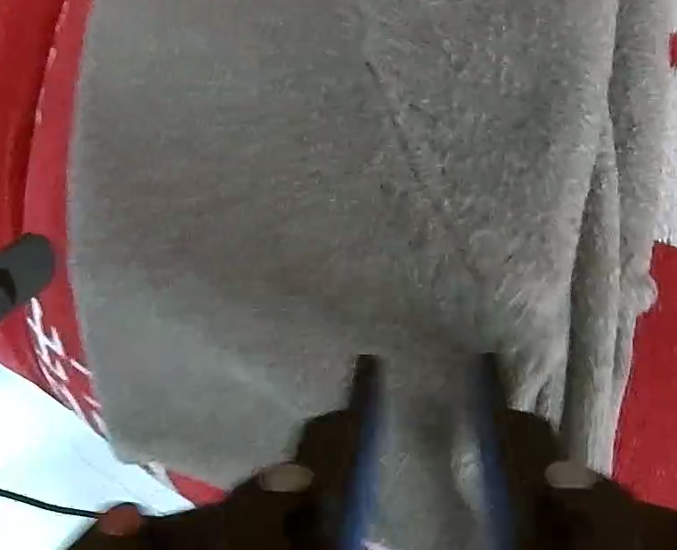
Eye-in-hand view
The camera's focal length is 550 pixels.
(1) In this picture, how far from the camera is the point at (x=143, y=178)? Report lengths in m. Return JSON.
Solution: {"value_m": 0.182}
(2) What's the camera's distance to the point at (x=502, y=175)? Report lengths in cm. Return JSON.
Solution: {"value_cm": 11.7}
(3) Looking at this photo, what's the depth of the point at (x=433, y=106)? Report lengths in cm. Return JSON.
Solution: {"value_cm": 12.4}
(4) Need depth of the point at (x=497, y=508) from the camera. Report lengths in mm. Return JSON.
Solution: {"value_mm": 85}
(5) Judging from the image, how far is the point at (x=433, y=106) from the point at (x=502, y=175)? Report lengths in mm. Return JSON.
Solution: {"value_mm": 24}
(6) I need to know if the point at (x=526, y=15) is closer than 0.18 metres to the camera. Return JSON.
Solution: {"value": true}
